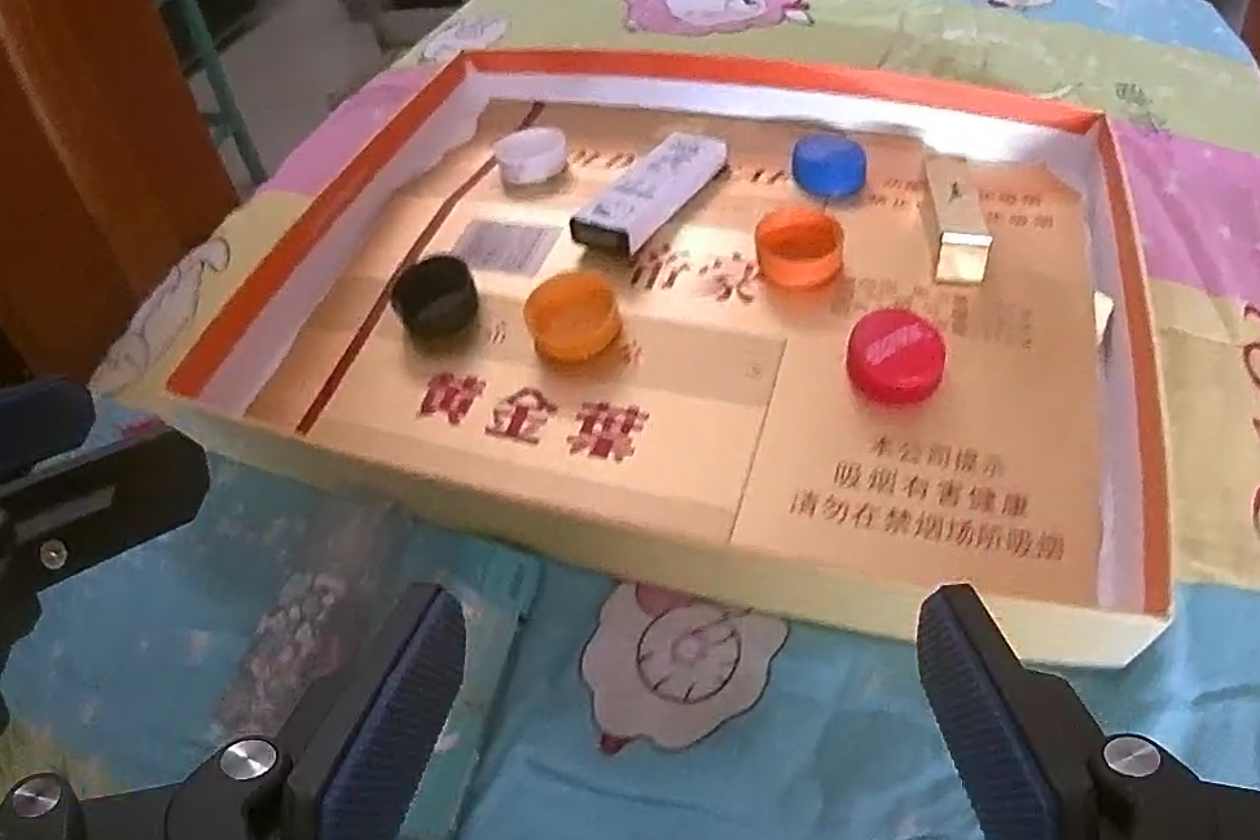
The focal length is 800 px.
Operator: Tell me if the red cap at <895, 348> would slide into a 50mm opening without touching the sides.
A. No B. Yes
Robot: B
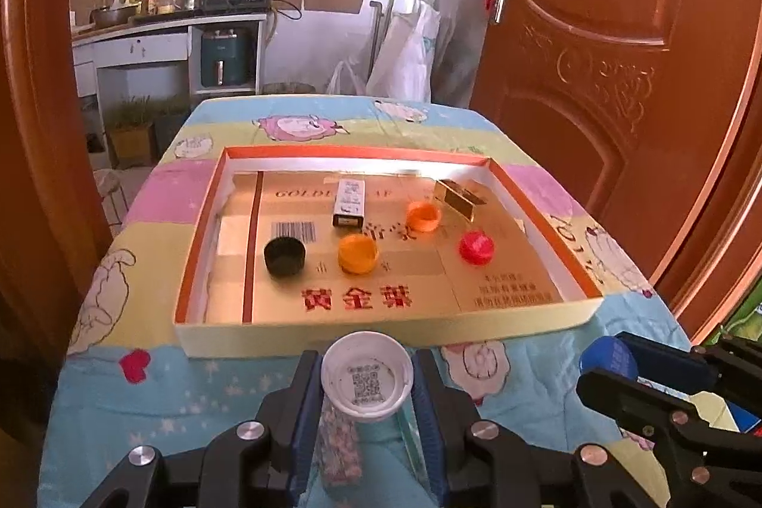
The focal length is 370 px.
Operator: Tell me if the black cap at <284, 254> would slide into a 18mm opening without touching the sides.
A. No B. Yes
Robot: A
